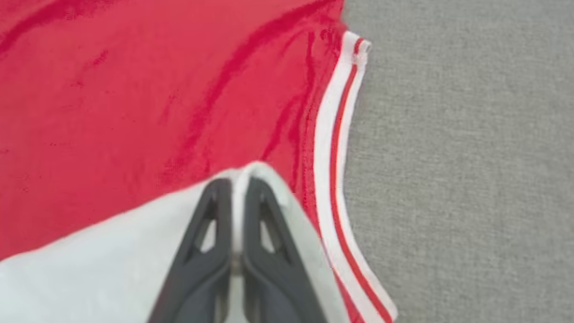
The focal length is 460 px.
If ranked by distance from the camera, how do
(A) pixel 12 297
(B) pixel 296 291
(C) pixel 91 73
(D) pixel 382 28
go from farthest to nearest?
(D) pixel 382 28, (C) pixel 91 73, (A) pixel 12 297, (B) pixel 296 291

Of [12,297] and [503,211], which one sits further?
[503,211]

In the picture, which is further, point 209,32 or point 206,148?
point 209,32

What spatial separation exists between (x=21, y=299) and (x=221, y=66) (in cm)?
16.2

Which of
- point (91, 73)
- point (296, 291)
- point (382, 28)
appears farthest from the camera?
point (382, 28)

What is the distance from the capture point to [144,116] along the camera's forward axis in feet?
0.779

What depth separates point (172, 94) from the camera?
0.805ft

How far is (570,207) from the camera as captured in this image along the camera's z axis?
0.231 meters

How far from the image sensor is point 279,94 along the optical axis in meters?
0.247

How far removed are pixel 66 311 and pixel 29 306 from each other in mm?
12

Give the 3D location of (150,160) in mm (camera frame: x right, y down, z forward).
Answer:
(-69, -1, 224)

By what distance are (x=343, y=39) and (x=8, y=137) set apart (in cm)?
19.0

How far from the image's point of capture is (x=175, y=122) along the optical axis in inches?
9.30

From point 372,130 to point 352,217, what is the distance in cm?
5.0

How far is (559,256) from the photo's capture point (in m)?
0.219

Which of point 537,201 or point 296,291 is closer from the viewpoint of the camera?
point 296,291

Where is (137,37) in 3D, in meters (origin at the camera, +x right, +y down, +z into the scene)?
(-0.089, -0.074, 0.265)

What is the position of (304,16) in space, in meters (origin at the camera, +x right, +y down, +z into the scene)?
(0.010, -0.086, 0.274)

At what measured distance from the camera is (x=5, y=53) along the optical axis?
10.00 inches

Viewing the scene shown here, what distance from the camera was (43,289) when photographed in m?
0.129

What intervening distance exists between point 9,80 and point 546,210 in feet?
0.945

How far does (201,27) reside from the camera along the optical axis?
0.885 ft

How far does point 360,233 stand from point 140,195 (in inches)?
4.15
